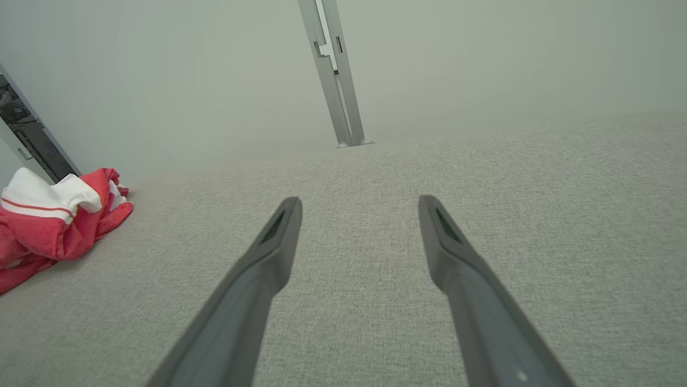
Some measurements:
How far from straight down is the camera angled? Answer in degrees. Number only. 56
